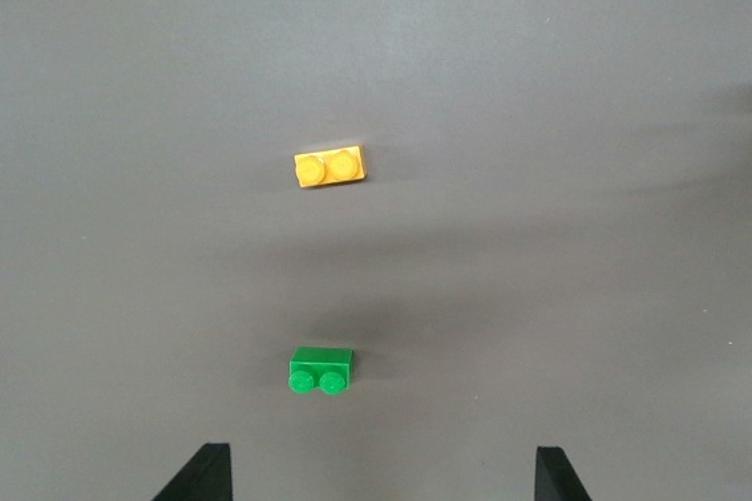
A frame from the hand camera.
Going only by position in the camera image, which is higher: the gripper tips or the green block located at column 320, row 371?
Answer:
The green block located at column 320, row 371.
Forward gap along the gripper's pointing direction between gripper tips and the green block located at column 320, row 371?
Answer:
36.5 centimeters.
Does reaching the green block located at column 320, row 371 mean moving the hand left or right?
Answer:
Left.
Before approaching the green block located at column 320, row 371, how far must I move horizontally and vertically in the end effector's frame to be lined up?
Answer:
9.2 centimeters left, then 8.4 centimeters down.
